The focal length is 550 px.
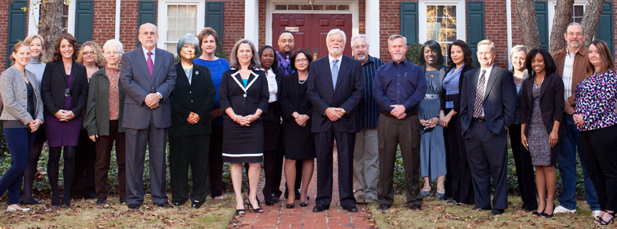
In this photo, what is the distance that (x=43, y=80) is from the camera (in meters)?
5.58

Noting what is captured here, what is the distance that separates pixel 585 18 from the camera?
8.24m

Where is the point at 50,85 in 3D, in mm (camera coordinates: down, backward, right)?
(-298, -5602, -2639)

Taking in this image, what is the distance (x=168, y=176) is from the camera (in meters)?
7.04

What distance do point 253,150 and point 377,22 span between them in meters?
6.91

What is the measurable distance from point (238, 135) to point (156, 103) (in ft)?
2.94

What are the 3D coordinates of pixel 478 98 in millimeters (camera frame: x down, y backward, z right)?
(-163, -5465, 1694)

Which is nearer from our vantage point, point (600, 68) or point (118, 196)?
point (600, 68)

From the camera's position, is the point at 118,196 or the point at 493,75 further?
the point at 118,196

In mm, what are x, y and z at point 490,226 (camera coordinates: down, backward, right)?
(988, -4852, 1612)

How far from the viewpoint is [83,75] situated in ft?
19.0

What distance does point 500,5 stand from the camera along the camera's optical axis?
1226 cm

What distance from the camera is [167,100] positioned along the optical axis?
5.71 metres

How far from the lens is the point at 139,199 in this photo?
569 centimetres

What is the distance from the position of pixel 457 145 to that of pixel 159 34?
8353 millimetres

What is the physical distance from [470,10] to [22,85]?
9581 millimetres

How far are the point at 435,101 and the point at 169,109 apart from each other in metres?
2.98

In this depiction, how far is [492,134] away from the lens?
5387 millimetres

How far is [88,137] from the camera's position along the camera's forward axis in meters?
6.11

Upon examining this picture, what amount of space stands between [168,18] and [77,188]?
7.08 metres

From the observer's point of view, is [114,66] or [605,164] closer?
[605,164]
